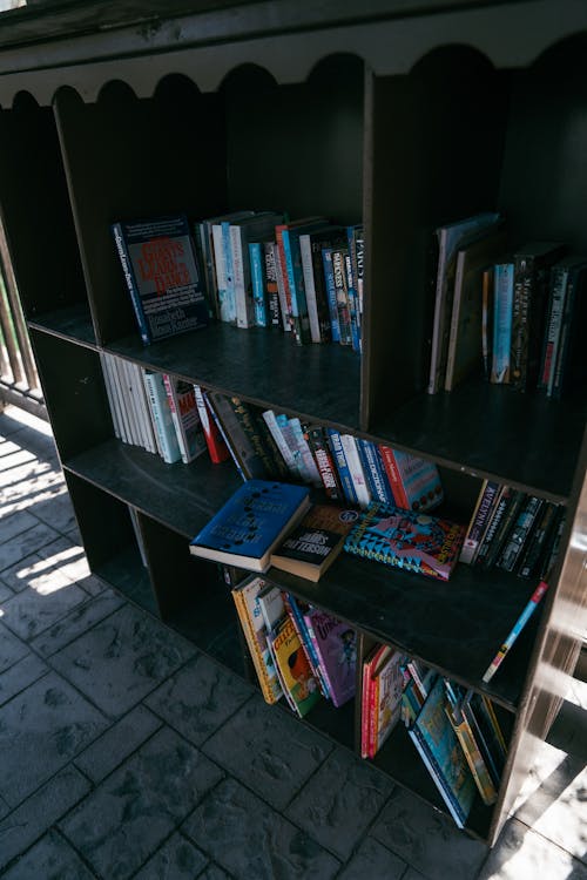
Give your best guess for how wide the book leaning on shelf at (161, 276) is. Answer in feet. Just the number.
0.4
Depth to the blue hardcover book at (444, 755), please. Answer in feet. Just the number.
4.7
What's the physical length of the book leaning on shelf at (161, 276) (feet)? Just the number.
0.7
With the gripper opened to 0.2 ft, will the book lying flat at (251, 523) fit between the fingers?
Nope.
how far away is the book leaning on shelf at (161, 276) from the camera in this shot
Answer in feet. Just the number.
5.1
